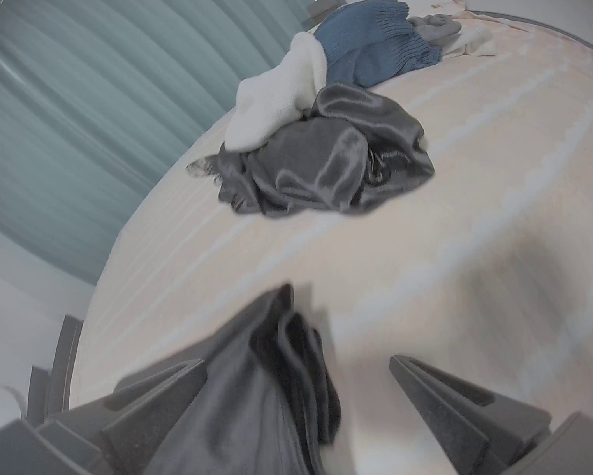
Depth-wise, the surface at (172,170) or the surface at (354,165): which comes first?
The surface at (354,165)
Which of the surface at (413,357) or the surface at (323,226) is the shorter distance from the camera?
The surface at (413,357)
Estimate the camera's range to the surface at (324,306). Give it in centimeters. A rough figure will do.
12 centimeters
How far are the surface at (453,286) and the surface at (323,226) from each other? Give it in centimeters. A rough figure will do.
10 centimeters
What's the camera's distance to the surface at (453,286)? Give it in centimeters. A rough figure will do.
9 centimeters
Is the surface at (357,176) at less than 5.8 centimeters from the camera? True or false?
False
